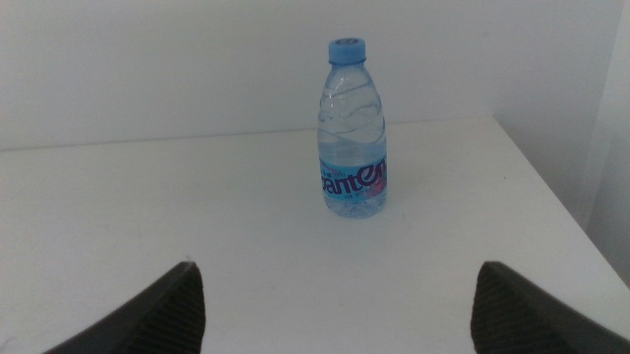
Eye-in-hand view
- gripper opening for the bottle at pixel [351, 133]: 6 cm
